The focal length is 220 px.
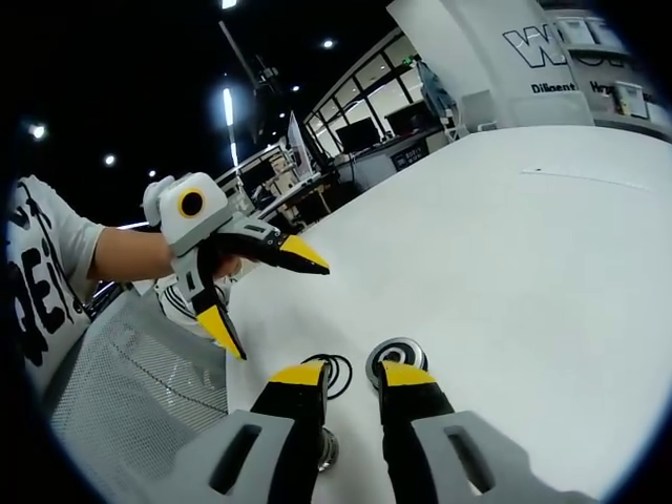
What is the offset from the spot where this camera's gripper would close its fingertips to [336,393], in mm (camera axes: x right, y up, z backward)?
(-11, -47, -28)

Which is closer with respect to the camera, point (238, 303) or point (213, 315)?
point (213, 315)

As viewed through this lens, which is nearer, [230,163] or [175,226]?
[175,226]

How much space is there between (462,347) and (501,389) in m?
0.05

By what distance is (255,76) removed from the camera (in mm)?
401

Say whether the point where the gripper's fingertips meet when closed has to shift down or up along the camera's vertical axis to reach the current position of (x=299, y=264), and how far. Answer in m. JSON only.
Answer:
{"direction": "up", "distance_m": 0.056}

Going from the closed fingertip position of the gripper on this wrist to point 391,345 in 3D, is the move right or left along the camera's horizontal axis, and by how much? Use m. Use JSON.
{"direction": "right", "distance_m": 0.029}

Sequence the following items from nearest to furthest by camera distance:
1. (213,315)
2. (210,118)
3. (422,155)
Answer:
1. (213,315)
2. (422,155)
3. (210,118)

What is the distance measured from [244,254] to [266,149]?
15.755 feet

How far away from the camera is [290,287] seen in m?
0.36

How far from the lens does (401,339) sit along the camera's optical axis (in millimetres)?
149

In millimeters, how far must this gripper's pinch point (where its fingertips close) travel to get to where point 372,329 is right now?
76

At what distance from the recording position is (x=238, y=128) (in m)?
3.25

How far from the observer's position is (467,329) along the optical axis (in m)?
0.14

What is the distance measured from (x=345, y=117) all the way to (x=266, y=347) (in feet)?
15.74

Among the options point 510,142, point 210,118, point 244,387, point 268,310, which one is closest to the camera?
point 244,387

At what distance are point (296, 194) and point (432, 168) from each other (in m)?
0.44

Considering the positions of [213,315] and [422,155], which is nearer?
[213,315]

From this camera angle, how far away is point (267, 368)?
0.21 metres

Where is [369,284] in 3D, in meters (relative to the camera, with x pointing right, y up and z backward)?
(0.028, -0.032, -0.262)

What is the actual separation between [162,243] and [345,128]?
8.434ft

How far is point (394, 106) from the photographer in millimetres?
3055

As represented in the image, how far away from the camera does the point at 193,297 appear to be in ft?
0.51

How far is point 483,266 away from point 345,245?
250 millimetres

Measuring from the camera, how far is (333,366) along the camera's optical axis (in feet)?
0.59

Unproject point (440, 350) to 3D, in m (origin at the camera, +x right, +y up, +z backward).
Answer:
(0.070, -0.068, -0.143)

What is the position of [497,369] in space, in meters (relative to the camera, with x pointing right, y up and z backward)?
(0.098, -0.072, -0.106)
